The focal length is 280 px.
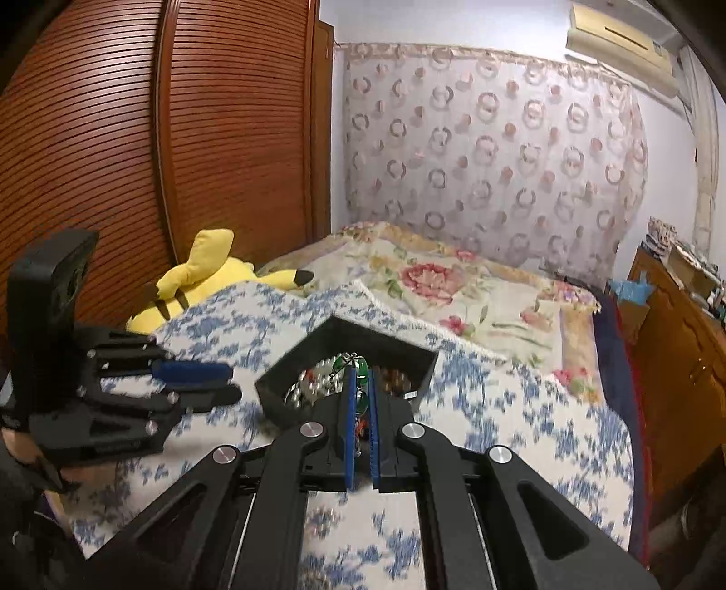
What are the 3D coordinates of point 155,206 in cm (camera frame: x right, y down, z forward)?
(-65.6, -31.7, 66.7)

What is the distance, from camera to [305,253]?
45.52 inches

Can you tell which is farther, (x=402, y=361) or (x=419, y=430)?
(x=402, y=361)

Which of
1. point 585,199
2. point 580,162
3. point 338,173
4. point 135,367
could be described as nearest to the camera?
point 135,367

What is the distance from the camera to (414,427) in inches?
3.10

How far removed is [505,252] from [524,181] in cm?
54.7

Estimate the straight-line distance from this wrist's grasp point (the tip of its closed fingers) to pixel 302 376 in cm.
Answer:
17.4

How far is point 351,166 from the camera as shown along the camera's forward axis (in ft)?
6.86

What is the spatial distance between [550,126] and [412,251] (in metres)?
1.35

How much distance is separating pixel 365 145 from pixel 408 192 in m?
0.52

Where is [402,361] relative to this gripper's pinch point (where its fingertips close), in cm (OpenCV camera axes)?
(4.2, 2.2, 16.4)

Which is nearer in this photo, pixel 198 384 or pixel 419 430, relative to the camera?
pixel 419 430

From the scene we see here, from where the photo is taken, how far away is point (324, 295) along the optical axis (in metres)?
0.80

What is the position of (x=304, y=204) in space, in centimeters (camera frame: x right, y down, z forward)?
(-28.1, -49.6, 128.4)

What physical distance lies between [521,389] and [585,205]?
1.85 m

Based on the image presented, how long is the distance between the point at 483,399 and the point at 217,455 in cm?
29.3

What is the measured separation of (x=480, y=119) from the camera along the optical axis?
1.45m

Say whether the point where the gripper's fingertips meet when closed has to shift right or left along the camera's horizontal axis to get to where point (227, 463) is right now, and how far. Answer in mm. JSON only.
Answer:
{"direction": "left", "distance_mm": 39}

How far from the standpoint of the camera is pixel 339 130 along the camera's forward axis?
6.374ft

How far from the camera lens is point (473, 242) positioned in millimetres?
1930

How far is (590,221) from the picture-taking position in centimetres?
135.7

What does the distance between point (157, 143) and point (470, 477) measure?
0.97 m

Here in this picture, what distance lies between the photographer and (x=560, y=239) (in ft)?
5.11

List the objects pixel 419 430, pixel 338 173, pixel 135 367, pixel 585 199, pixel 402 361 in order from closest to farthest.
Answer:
pixel 419 430
pixel 135 367
pixel 402 361
pixel 585 199
pixel 338 173

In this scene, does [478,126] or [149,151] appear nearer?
[149,151]

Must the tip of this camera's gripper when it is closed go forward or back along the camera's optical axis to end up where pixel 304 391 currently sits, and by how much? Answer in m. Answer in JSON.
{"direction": "forward", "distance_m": 0.134}

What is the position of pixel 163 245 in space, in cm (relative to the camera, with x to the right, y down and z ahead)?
(-66.0, -20.3, 74.1)
